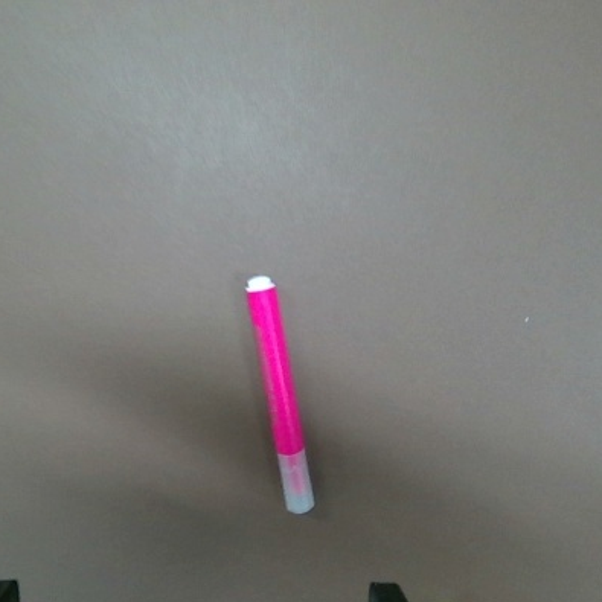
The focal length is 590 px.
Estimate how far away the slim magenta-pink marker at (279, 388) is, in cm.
33.4
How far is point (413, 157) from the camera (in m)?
0.302
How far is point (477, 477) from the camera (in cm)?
33.8
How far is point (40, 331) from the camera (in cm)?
32.4
